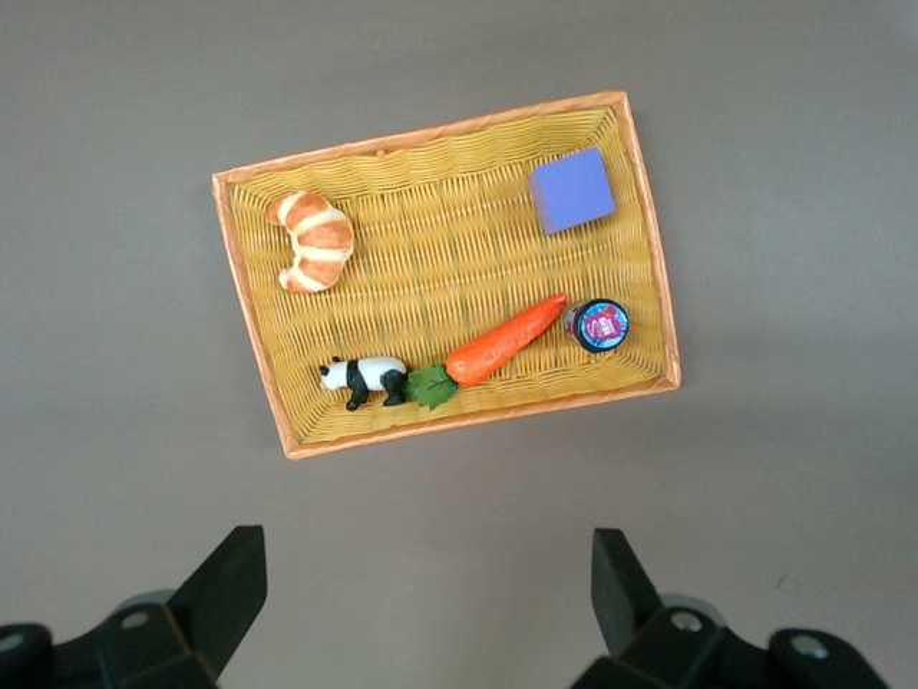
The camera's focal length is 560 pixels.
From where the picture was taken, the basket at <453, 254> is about 58.3 cm away.
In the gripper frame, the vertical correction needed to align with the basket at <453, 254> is 12.5 cm up.
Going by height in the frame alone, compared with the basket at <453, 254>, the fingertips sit lower.
